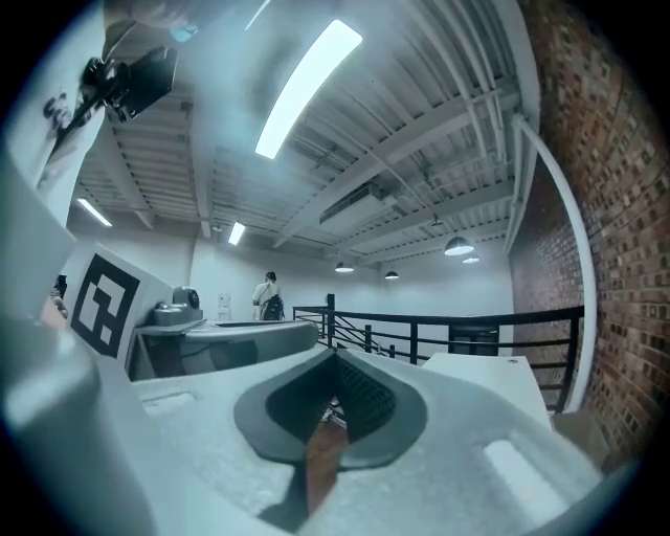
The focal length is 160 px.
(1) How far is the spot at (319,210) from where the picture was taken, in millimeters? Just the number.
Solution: 2702
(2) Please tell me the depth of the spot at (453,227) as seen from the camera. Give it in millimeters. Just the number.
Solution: 3762
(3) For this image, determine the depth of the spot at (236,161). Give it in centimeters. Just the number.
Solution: 177.5
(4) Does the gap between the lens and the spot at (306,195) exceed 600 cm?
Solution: No
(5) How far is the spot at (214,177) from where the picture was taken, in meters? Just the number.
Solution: 1.971
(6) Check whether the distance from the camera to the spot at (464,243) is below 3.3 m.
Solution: Yes
